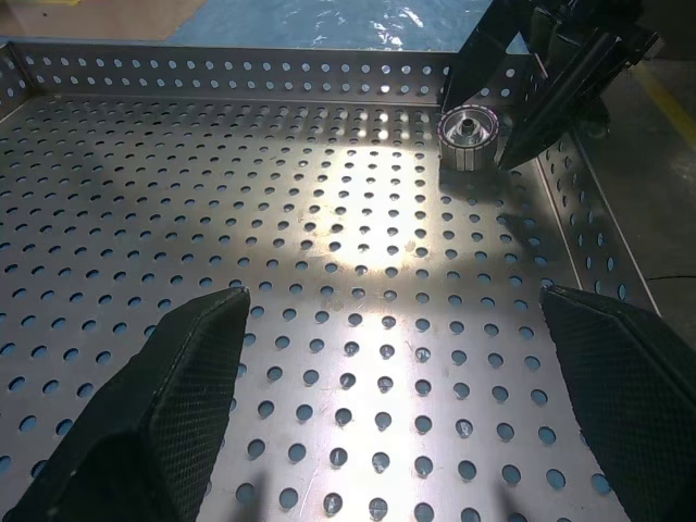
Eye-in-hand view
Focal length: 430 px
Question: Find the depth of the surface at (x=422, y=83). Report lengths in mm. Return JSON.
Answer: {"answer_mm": 320}

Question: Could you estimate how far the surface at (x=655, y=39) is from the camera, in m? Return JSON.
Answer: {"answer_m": 0.191}

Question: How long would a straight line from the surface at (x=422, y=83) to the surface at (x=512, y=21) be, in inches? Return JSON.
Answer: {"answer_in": 3.1}

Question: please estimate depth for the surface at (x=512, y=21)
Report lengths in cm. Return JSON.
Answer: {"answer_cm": 25.6}

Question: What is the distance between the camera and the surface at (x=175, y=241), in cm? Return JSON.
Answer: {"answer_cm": 23.4}

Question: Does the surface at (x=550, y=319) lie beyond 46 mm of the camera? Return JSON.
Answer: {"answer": true}

